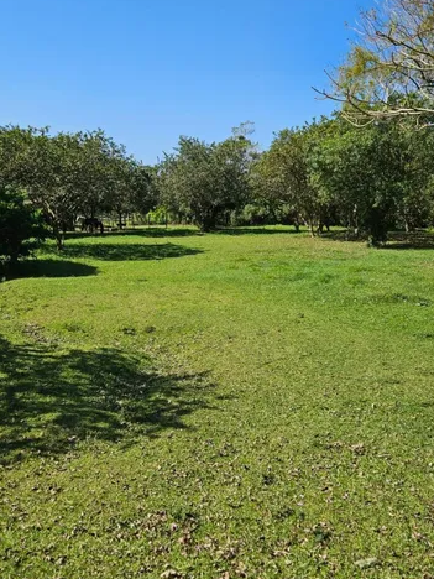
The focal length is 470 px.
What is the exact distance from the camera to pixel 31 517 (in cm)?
450

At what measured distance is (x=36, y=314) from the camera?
44.6 ft

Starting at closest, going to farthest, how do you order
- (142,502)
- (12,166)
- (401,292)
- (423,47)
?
(142,502), (423,47), (401,292), (12,166)

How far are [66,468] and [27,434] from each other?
112 cm

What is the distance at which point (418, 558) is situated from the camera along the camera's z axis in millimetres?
3883

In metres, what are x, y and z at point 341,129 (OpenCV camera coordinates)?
(8.30, -10.60, 31.88)

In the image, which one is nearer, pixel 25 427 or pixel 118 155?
pixel 25 427

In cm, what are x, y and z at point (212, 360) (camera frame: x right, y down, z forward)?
(-10, 147, 963)

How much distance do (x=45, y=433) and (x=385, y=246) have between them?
28028mm

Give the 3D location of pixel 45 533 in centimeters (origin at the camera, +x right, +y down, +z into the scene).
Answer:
(-159, 226, 425)

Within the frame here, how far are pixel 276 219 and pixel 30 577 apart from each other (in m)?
68.3

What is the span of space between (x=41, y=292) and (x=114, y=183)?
72.1 feet

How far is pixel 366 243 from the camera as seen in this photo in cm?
3295

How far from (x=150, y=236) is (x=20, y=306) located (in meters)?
29.5

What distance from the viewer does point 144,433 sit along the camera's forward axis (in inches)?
252

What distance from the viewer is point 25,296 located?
15799 millimetres

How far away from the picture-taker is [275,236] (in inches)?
1685

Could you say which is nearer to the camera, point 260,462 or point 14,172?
point 260,462

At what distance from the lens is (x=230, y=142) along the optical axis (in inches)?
2043

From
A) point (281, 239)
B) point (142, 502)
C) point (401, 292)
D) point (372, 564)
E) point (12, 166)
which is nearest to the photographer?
point (372, 564)

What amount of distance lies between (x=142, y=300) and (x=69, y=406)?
8.35 meters

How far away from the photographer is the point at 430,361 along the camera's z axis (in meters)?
9.17
